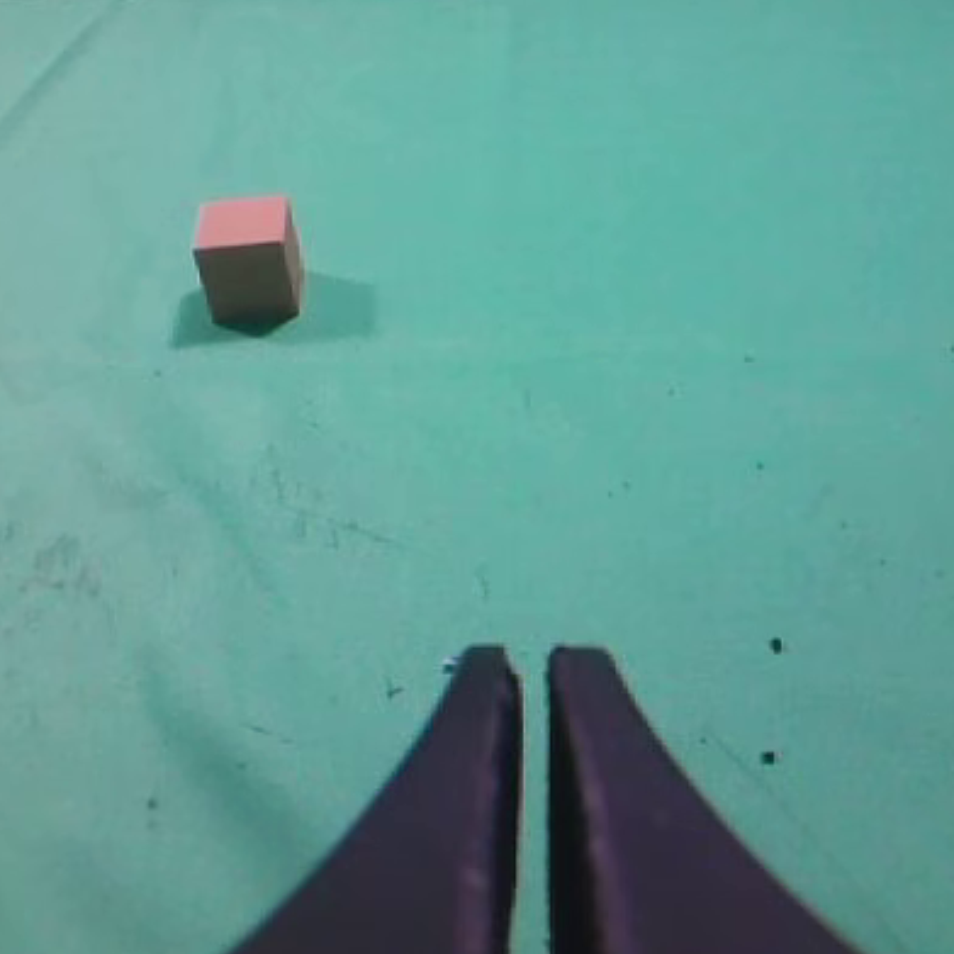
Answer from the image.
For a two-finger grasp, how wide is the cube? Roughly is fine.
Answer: Roughly 33 mm.
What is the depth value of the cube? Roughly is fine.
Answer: Roughly 394 mm.
